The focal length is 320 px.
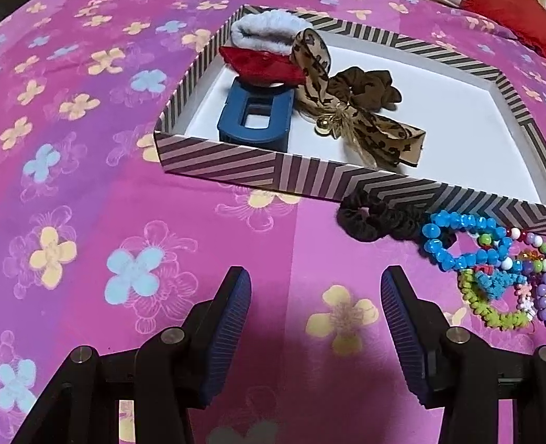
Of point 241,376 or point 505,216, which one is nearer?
point 241,376

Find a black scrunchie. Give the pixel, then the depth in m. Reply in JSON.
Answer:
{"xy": [377, 218], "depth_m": 0.186}

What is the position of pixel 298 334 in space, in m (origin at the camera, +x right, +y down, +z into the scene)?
(0.012, 0.060, 0.165)

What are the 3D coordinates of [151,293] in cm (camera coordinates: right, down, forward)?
(-6.9, 4.1, 17.0)

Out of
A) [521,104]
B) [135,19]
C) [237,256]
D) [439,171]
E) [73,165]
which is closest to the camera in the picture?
[237,256]

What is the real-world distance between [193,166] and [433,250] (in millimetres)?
161

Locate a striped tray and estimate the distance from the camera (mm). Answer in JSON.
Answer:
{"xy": [359, 188], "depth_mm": 193}

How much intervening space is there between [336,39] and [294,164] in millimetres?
227

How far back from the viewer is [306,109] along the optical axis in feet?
0.821

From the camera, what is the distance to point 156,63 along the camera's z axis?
0.938 feet

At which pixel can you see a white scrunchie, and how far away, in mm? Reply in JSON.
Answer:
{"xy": [264, 33], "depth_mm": 271}

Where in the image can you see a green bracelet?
[489,307]

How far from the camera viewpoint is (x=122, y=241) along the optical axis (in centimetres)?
18.5

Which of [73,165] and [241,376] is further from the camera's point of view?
[73,165]

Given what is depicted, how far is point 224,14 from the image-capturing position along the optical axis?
1.204ft

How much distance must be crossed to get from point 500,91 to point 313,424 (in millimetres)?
396

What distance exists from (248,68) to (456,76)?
0.276 meters

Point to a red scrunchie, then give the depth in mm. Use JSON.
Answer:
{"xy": [259, 65], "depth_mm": 215}

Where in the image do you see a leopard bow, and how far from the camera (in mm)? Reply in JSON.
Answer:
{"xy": [359, 117], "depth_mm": 222}

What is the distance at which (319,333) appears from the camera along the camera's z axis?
16.6 centimetres

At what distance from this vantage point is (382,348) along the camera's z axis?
0.162 m

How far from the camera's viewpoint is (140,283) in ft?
0.567

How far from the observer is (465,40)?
420mm
